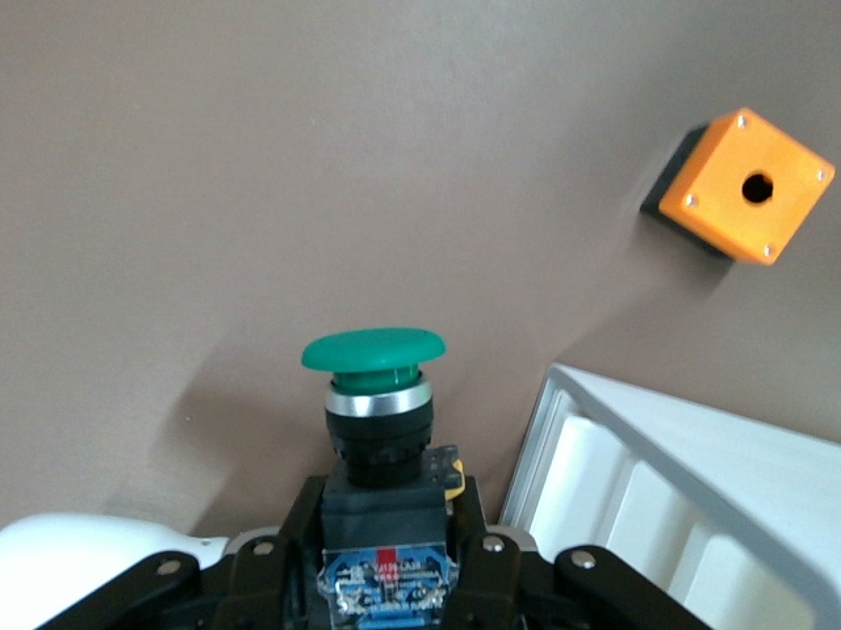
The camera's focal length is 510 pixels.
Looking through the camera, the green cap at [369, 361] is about 135 mm away.
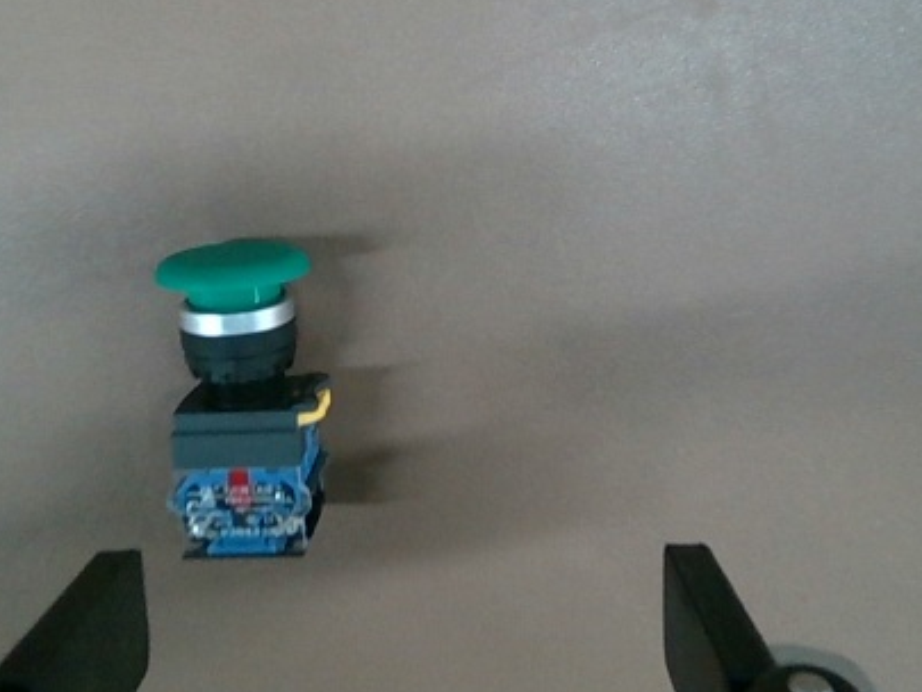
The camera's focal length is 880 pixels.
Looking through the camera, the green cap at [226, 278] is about 217 mm away.
